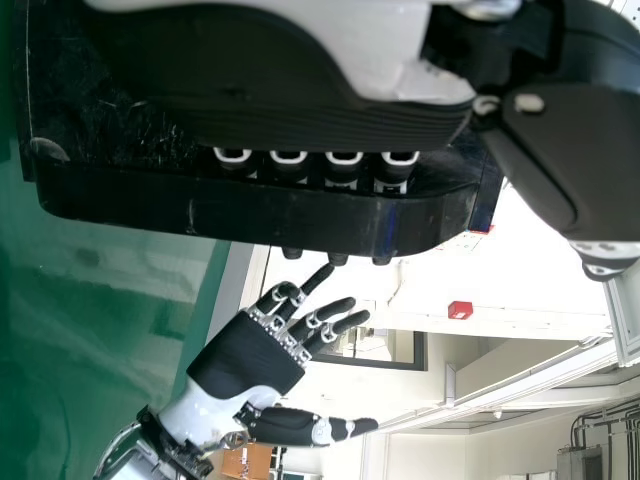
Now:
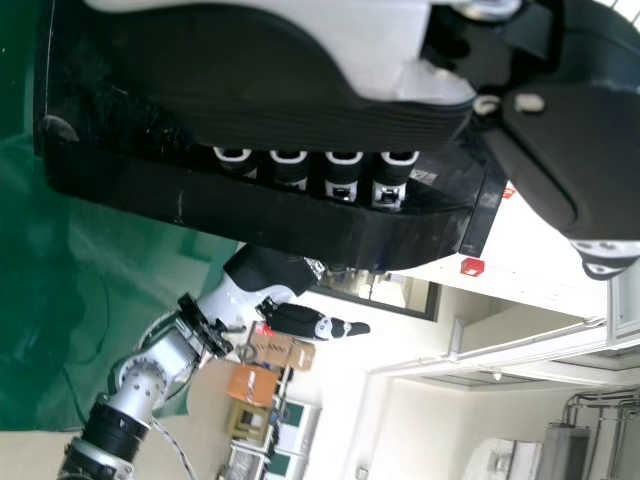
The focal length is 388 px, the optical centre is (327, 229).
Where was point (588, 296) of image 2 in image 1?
[581, 319]
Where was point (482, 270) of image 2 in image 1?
[470, 312]
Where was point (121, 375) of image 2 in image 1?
out of view
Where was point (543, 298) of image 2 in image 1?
[535, 329]
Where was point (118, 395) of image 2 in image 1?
out of view
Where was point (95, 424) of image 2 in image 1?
out of view
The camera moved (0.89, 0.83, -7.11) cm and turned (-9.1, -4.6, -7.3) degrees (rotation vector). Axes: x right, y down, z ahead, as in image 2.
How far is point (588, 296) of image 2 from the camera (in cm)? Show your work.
In image 1: (581, 319)
Lens distortion: too large to triangulate
Depth by eye ≈ 144.1 cm
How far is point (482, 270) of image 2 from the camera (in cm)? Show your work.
In image 1: (470, 312)
Lens distortion: too large to triangulate
Depth by eye ≈ 138.0 cm
